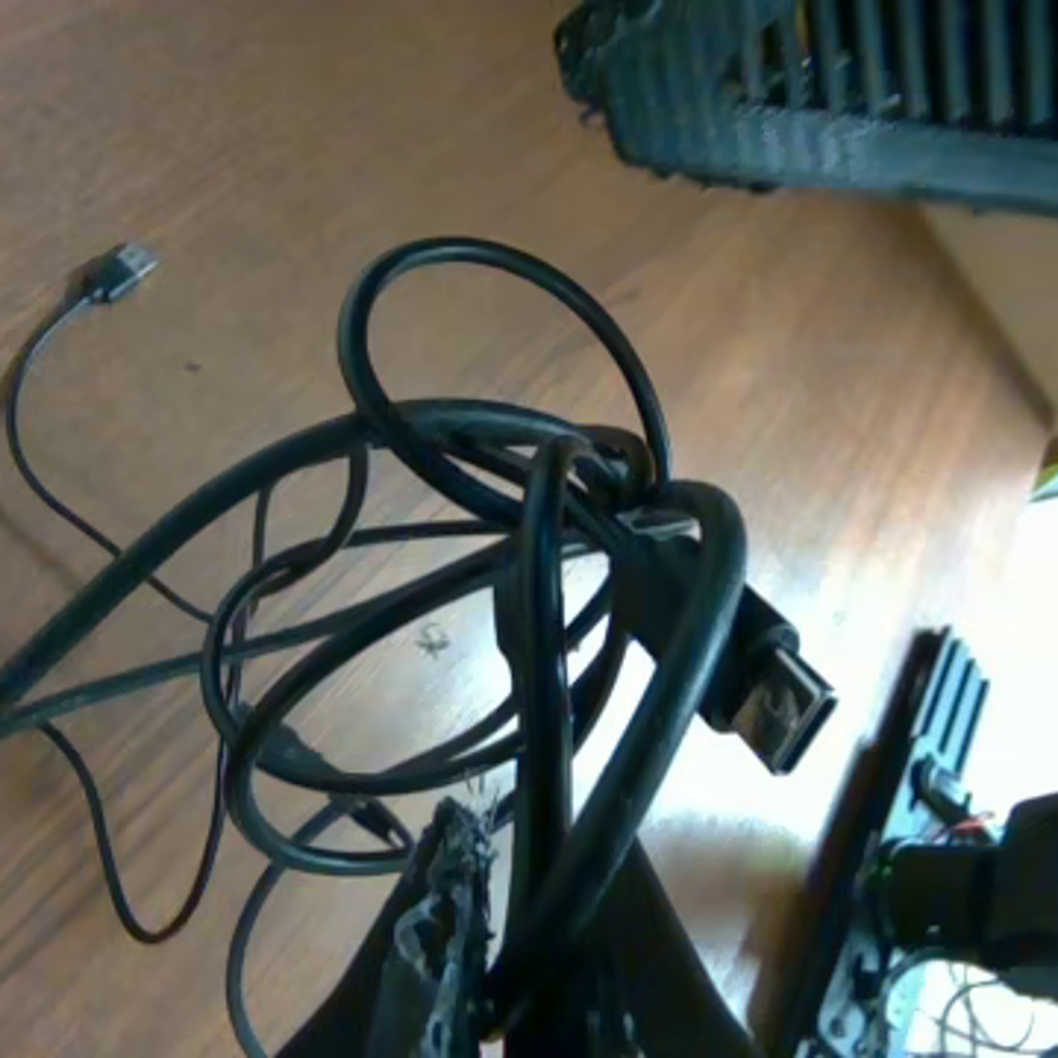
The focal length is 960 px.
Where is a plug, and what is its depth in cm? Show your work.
Pixel: (116, 274)
Edge pixels: (85, 297), (149, 250)
Size in the image = √((149 - 85)² + (297 - 250)²) = 79 px
Real size ≈ 3.4 cm
Distance from the camera = focal length × real size / size in the image = 960 × 3.4 / 79 = 41.3 cm
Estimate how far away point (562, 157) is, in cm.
58.6
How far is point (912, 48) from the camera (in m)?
0.116
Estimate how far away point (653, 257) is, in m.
0.611
